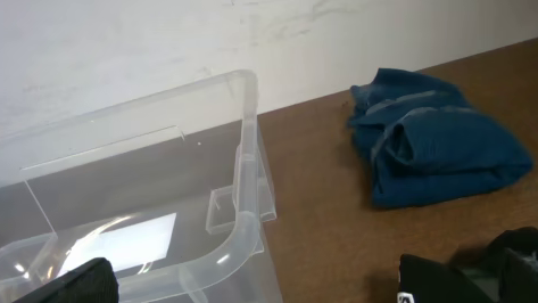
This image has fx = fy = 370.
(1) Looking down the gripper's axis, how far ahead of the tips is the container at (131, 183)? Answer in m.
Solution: It's 0.319 m.
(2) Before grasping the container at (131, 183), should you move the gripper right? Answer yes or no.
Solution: no
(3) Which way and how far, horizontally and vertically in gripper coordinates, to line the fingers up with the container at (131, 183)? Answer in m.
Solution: Move 0.200 m left and 0.164 m down.
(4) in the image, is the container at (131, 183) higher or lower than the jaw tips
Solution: The container at (131, 183) is higher in the image.
